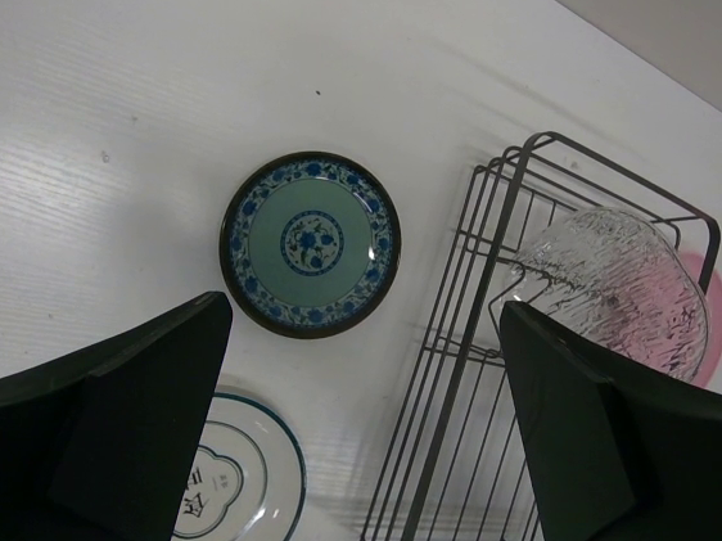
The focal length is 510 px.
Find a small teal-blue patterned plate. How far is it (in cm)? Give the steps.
Location: (310, 235)
Opposite edges: (292, 335), (328, 153)
Size in pixels = √((328 - 292)² + (335 - 153)²) = 186 px
Actual size ≈ 15.0 cm
Depth = focal length × actual size / size in pixels = 510 × 15.0 / 186 = 41.1 cm
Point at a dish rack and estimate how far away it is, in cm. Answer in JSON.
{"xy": [452, 492], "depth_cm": 50.5}
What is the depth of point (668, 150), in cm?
59.4
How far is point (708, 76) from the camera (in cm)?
55.5
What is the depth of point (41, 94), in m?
0.328
